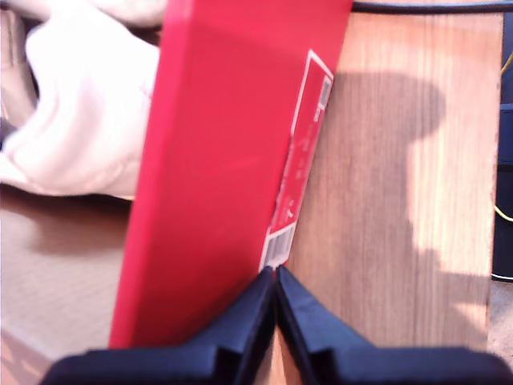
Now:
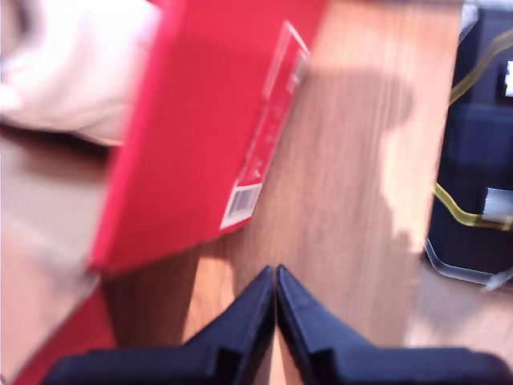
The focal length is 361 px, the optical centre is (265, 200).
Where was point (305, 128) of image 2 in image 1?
[335, 164]
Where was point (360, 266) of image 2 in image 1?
[416, 315]
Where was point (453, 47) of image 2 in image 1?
[497, 55]
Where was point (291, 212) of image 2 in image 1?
[329, 258]
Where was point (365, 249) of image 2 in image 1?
[421, 296]
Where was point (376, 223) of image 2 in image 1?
[430, 265]
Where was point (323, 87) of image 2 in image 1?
[350, 117]
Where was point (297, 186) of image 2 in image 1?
[333, 229]
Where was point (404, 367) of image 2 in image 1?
on the gripper
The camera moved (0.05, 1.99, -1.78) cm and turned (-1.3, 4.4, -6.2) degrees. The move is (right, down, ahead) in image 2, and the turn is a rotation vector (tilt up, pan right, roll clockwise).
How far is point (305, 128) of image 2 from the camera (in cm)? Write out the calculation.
In image 1: (335, 164)
Lens distortion: small
With the camera's turn undone = (335, 164) rotated by (1.3, -4.4, 6.2) degrees = (311, 162)
Shift in y = 162 − 128 = 34 px
Pixels from centre = 162 − 200 = -38 px
Depth = (focal length × move down − pixels from centre × move ahead) ÷ shift = (361 × 1.99 − (-38) × (-1.78)) ÷ 34 = (718.39 − 67.64) ÷ 34 = 650.75 ÷ 34 = 19.1 cm
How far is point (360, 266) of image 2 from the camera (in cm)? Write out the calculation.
In image 1: (416, 315)
Lens distortion: small
With the camera's turn undone = (416, 315) rotated by (1.3, -4.4, 6.2) degrees = (371, 317)
Shift in y = 317 − 266 = 51 px
Pixels from centre = 317 − 200 = 117 px
Depth = (focal length × move down − pixels from centre × move ahead) ÷ shift = (361 × 1.99 − 117 × (-1.78)) ÷ 51 = (718.39 − (-208.26)) ÷ 51 = 926.65 ÷ 51 = 18.2 cm
